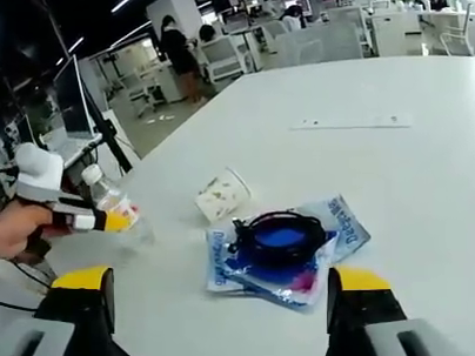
To give the paper cup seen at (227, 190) more sideways clearance from the bottle seen at (109, 199), which way should the paper cup be slid in the image, left or right? Answer: right
An arrow drawn on the photo from the paper cup to the bottle seen at (109, 199) points which way horizontally, left or right? Answer: left
